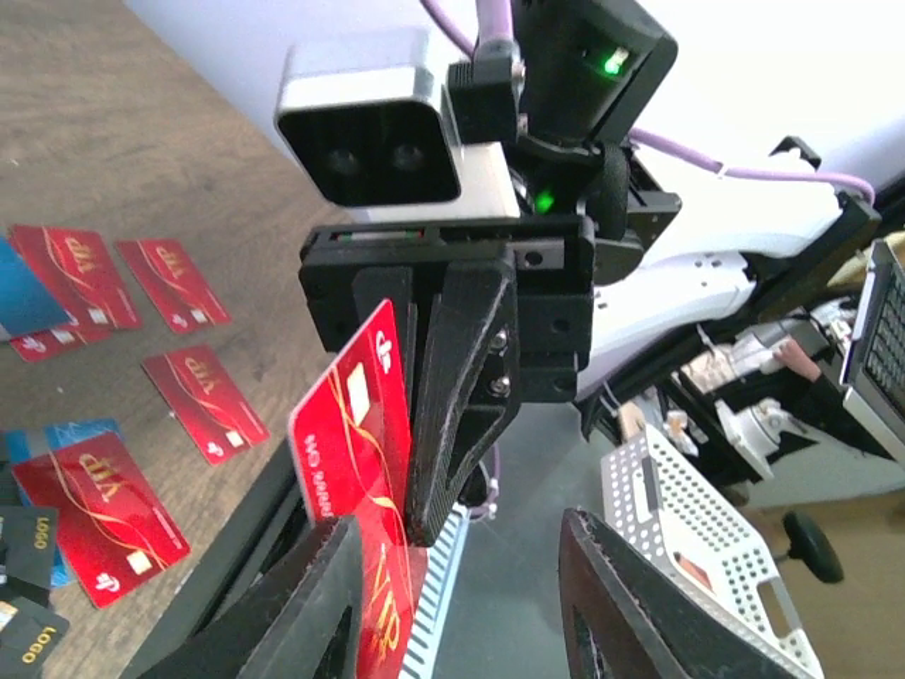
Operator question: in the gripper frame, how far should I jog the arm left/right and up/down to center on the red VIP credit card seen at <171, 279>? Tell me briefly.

Go 22.0 cm to the left and 6.0 cm down.

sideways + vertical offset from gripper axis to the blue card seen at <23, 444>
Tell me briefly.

Move 22.6 cm to the left and 9.5 cm down.

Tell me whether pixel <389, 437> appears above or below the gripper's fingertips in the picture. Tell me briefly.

In the picture, pixel <389, 437> is above the gripper's fingertips.

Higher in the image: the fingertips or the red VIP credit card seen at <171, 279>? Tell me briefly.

The red VIP credit card seen at <171, 279> is higher in the image.

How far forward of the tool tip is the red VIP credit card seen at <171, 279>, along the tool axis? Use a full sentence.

The forward distance from the fingertips along the gripper's pointing direction to the red VIP credit card seen at <171, 279> is 33.1 cm.

